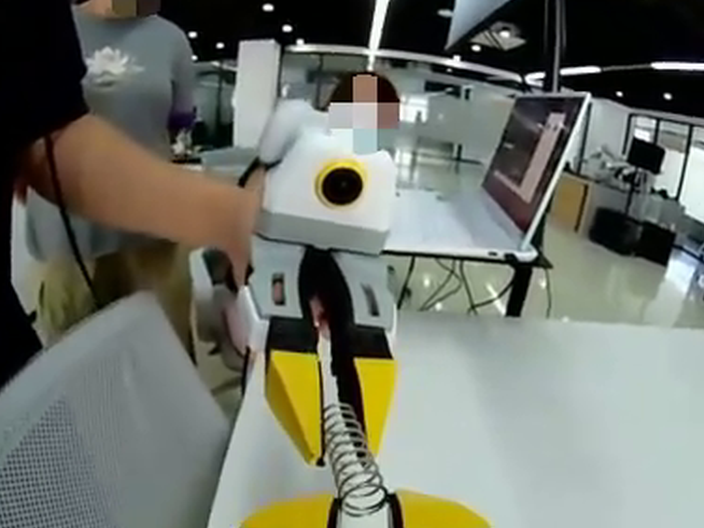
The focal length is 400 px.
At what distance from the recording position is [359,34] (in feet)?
17.04

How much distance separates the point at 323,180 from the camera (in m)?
0.22

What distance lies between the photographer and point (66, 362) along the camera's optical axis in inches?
8.67

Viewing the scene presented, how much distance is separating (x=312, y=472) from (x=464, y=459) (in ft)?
0.51

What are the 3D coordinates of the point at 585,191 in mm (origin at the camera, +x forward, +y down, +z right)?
(4638, -1084, 3122)

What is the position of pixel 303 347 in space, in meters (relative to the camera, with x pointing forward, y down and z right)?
(0.192, 0.041, -0.024)

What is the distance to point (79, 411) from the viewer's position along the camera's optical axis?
0.22 metres

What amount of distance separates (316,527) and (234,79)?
5.84 metres

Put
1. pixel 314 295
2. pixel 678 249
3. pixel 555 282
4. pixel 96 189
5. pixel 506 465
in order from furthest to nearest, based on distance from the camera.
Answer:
1. pixel 678 249
2. pixel 555 282
3. pixel 506 465
4. pixel 96 189
5. pixel 314 295

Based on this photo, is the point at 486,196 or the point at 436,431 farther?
the point at 486,196

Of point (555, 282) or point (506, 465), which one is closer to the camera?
point (506, 465)

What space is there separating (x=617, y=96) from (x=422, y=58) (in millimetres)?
3159

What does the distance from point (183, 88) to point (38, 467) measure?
0.86 m

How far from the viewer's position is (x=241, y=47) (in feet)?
15.76

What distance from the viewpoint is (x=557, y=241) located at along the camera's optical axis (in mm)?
4463

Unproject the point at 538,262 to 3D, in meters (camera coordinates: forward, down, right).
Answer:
(0.538, -0.009, 0.274)

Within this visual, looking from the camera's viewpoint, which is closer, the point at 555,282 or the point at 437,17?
the point at 555,282

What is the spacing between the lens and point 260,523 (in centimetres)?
7.8

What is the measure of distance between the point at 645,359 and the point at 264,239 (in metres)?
0.68

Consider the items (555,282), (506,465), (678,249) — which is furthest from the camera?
(678,249)

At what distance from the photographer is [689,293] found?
3471mm

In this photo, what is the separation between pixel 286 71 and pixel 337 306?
5832 mm

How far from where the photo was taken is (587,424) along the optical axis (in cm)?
40.2
